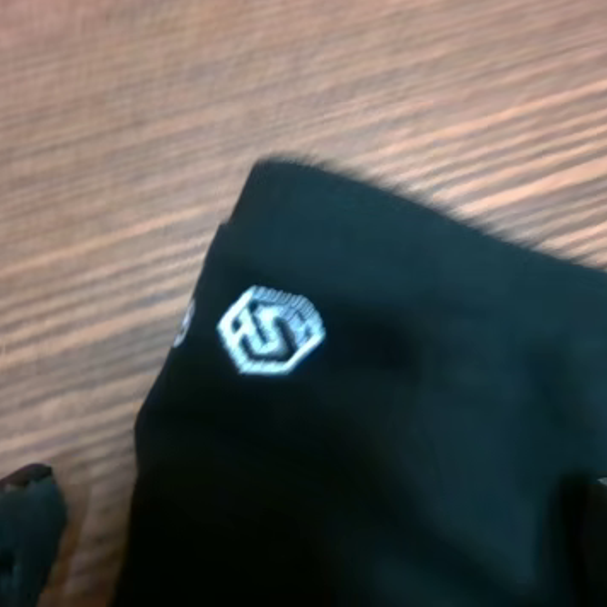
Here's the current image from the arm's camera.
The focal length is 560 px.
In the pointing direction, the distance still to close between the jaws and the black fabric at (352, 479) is 1.5 cm.
